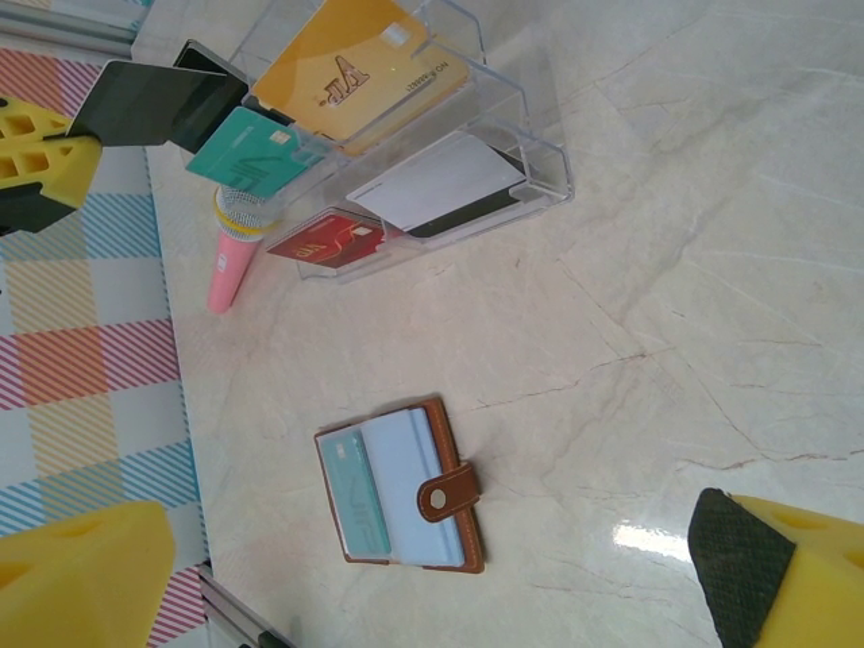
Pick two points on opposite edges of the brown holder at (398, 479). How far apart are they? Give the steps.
Physical span: about 10.1 cm
Opposite edges: (384, 411), (423, 567)
Span in pixels = sqrt((423 - 384)^2 + (567 - 411)^2) = 161 px
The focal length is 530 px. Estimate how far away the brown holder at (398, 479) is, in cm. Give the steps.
Depth = focal length * physical span / span in pixels = 530 * 10.1 / 161 = 33.2 cm
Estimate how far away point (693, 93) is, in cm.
19.5
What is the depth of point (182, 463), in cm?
74.0
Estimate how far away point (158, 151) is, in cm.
64.7
